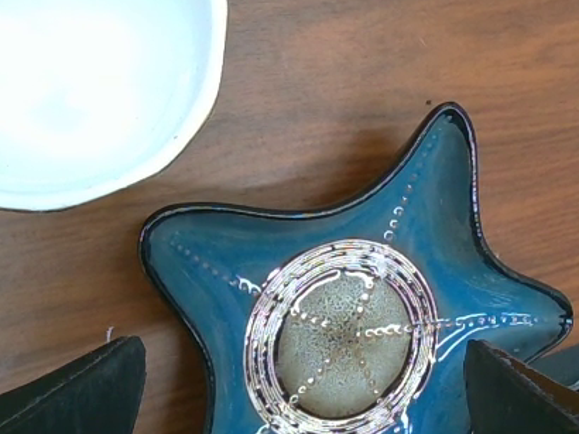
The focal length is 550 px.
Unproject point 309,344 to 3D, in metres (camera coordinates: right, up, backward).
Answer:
(0.010, -0.060, -0.257)

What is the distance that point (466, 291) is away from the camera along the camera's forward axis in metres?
0.273

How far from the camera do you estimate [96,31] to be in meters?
0.219

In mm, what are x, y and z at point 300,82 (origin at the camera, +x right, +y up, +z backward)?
(5, 60, -255)

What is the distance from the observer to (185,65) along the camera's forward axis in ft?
0.441

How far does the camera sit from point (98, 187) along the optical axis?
12.1 cm

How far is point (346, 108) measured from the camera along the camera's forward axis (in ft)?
0.865

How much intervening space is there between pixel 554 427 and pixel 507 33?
25.6cm

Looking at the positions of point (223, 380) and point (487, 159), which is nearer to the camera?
point (223, 380)

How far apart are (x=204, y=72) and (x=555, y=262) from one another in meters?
0.266

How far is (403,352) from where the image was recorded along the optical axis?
27.4 cm

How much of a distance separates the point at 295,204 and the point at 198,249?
0.057m

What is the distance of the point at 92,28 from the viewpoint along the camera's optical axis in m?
0.218

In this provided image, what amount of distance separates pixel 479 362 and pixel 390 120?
0.166m

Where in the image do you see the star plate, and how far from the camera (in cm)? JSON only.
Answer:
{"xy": [345, 356], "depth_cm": 26.4}

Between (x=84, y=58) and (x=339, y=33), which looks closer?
(x=84, y=58)

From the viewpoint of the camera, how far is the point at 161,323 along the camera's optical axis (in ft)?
0.794

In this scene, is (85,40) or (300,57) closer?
(85,40)
